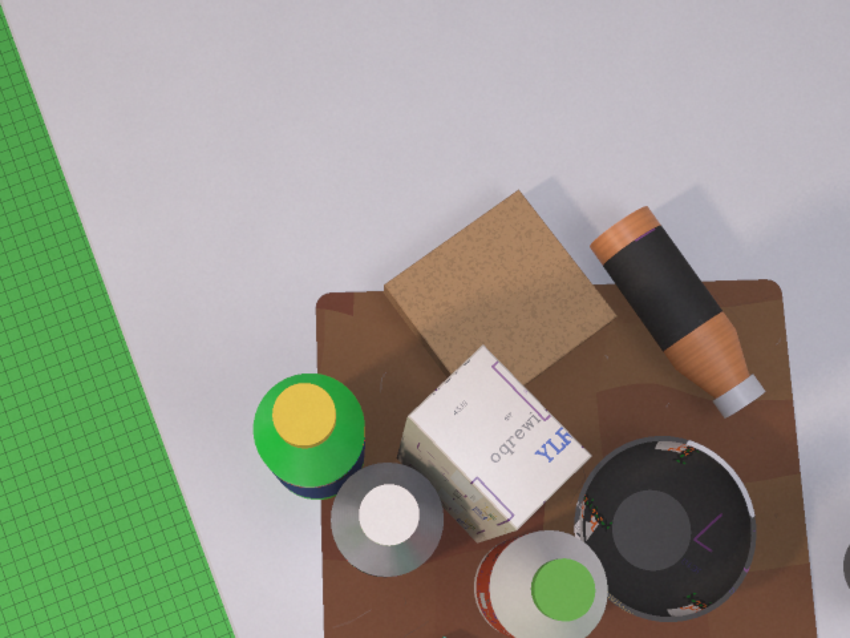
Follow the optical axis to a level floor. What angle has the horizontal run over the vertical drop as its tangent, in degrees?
12
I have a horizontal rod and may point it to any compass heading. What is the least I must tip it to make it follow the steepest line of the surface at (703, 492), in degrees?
47
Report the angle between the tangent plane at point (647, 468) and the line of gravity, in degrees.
43
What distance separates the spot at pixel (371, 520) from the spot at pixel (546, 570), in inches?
4
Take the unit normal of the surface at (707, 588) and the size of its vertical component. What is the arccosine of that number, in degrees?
56
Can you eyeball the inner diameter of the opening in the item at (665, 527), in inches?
4
